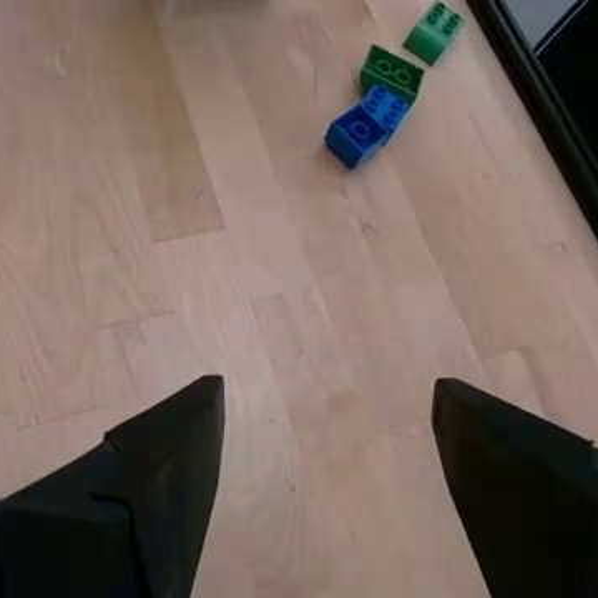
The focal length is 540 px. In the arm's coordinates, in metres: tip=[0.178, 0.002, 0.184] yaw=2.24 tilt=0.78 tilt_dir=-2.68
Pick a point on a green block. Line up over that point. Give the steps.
Green block: at (387, 72)
Going straight down, the gripper lands at: (228, 478)
Error right in the image ≈ 0.105 m
Error up in the image ≈ 0.298 m
Image right, in the arm's axes = (cos(yaw), sin(yaw)) = (cos(2.24), sin(2.24)) = (-0.620, 0.784)
Image up, in the arm's axes = (-sin(yaw), cos(yaw)) = (-0.784, -0.620)
Move = error right * image right + error up * image up = 0.105 * (-0.620, 0.784) + 0.298 * (-0.784, -0.620) = (-0.299, -0.102) m
Target = tip + move = (0.178, 0.002) + (-0.299, -0.102) = (-0.121, -0.100) m
Length of the move = sqrt((-0.299)^2 + (-0.102)^2) = 0.316 m
Lined up before moving (within 0.02 m)? 0.316 >= 0.02, so no
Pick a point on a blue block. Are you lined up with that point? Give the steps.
Blue block: at (357, 135)
Going straight down, the gripper lands at: (228, 478)
Error right in the image ≈ 0.078 m
Error up in the image ≈ 0.230 m
Image right, in the arm's axes = (cos(yaw), sin(yaw)) = (cos(2.24), sin(2.24)) = (-0.620, 0.784)
Image up, in the arm's axes = (-sin(yaw), cos(yaw)) = (-0.784, -0.620)
Move = error right * image right + error up * image up = 0.078 * (-0.620, 0.784) + 0.230 * (-0.784, -0.620) = (-0.229, -0.081) m
Target = tip + move = (0.178, 0.002) + (-0.229, -0.081) = (-0.051, -0.079) m
Length of the move = sqrt((-0.229)^2 + (-0.081)^2) = 0.243 m
Lined up (within 0.02 m)? 0.243 >= 0.02, so no
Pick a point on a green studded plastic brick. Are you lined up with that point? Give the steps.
Green studded plastic brick: at (432, 35)
Going straight down, the gripper lands at: (228, 478)
Error right in the image ≈ 0.152 m
Error up in the image ≈ 0.355 m
Image right, in the arm's axes = (cos(yaw), sin(yaw)) = (cos(2.24), sin(2.24)) = (-0.620, 0.784)
Image up, in the arm's axes = (-sin(yaw), cos(yaw)) = (-0.784, -0.620)
Move = error right * image right + error up * image up = 0.152 * (-0.620, 0.784) + 0.355 * (-0.784, -0.620) = (-0.373, -0.101) m
Target = tip + move = (0.178, 0.002) + (-0.373, -0.101) = (-0.195, -0.099) m
Length of the move = sqrt((-0.373)^2 + (-0.101)^2) = 0.386 m
Lined up (within 0.02 m)? 0.386 >= 0.02, so no
